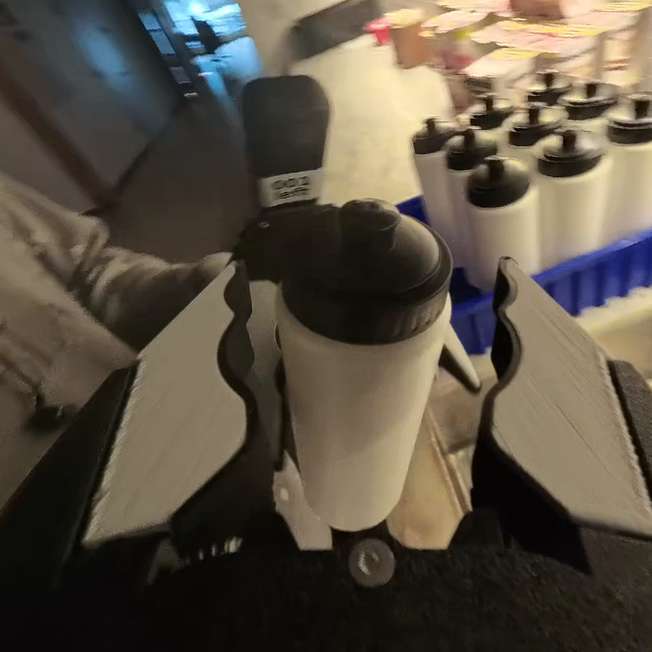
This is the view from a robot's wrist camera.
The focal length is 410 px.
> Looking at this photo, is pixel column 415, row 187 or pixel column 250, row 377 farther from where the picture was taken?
pixel column 415, row 187
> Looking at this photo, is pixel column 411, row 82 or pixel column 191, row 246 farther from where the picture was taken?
pixel column 191, row 246
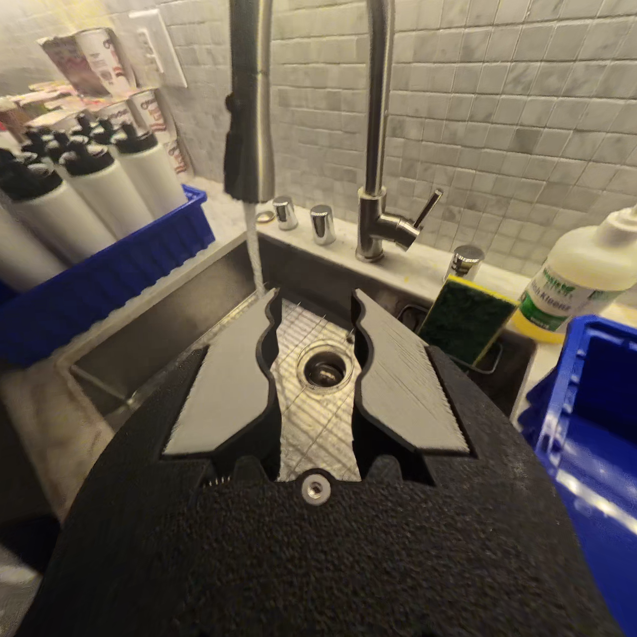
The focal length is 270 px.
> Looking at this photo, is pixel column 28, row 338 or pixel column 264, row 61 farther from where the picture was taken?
pixel column 28, row 338
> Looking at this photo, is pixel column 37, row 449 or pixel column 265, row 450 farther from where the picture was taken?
pixel column 37, row 449
